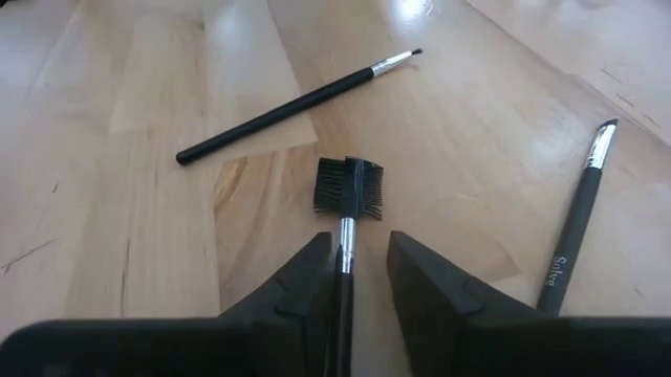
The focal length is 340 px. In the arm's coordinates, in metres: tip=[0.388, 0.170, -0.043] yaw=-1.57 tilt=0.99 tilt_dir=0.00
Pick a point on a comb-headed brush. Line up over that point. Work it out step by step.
Comb-headed brush: pixel (349, 189)
Where the gripper would land: (363, 258)
Gap right in the picture ≈ -0.004 m
Gap up in the picture ≈ 0.024 m
Picture right, in the arm's axes = (cos(yaw), sin(yaw)) = (cos(-1.57), sin(-1.57)) = (0.001, -1.000)
Picture up, in the arm's axes = (-sin(yaw), cos(yaw)) = (1.000, 0.001)
Move = gap right × picture right + gap up × picture up = -0.004 × (0.001, -1.000) + 0.024 × (1.000, 0.001) = (0.024, 0.004) m
Goal = tip + move = (0.388, 0.170) + (0.024, 0.004) = (0.412, 0.174) m
Distance to move = √(0.024² + 0.004²) = 0.024 m
Lined up before moving (within 0.02 m)? 0.024 ≥ 0.02, so no
